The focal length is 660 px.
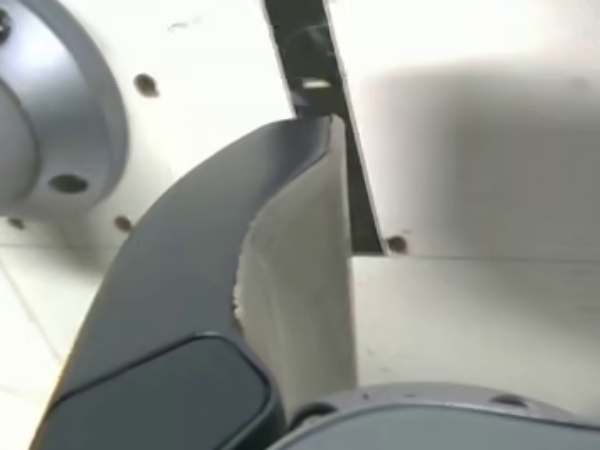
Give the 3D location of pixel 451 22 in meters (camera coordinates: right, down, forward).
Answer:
(0.043, -0.057, 0.179)

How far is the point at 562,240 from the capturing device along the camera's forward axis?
209mm

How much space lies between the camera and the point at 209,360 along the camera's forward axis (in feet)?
0.24

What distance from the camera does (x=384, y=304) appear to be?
254 mm

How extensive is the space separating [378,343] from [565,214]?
0.10m

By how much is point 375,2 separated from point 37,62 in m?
0.12

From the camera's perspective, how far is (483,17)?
175 mm

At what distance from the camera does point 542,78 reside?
0.589 ft

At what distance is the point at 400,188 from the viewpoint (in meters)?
0.22

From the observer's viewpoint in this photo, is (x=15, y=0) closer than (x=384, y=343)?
Yes

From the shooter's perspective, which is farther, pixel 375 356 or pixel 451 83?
pixel 375 356

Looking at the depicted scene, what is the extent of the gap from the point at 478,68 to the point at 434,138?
28 mm

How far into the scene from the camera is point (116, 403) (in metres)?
0.07

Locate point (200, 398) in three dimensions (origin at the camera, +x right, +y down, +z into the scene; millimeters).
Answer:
(-10, 18, 69)

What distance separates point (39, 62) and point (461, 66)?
137 millimetres

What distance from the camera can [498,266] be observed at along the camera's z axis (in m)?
0.22

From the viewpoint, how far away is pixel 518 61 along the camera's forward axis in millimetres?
179

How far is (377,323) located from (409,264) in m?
0.04

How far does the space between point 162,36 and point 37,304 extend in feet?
0.58

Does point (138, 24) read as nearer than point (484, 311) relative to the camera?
Yes

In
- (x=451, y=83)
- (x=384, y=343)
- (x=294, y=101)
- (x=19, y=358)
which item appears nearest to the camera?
(x=451, y=83)

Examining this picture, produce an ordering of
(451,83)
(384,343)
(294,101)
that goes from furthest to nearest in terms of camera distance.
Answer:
1. (384,343)
2. (294,101)
3. (451,83)

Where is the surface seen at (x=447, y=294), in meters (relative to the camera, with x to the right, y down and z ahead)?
(0.054, 0.025, 0.239)
